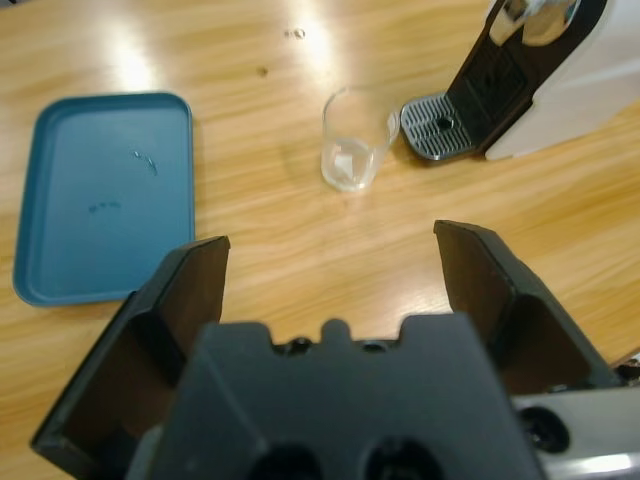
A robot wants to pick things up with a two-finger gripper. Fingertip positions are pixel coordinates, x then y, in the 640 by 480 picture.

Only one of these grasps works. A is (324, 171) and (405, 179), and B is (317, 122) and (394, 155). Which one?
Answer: B

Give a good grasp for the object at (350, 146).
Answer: [[314, 123], [398, 148]]

